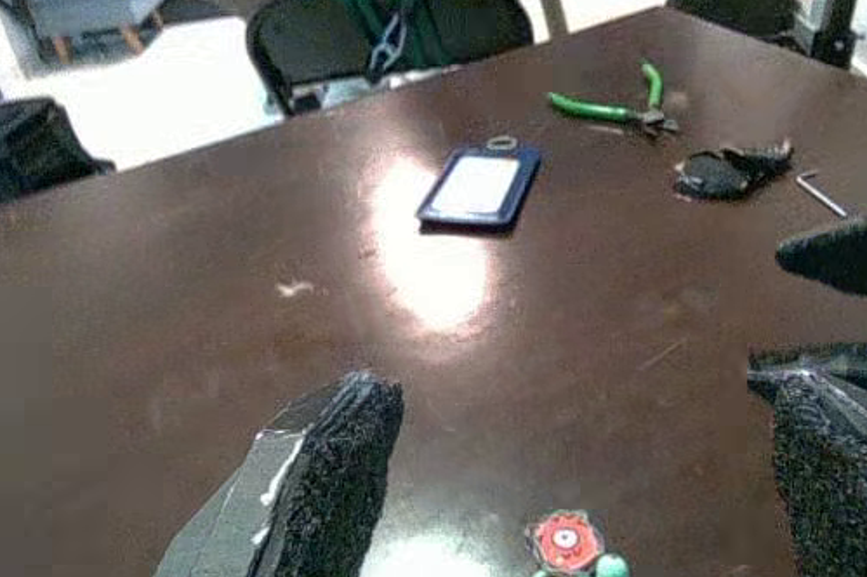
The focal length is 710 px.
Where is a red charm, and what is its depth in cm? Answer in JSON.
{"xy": [569, 544], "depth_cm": 27.7}
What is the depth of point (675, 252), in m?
0.428
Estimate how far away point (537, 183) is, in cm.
51.1
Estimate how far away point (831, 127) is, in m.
0.525
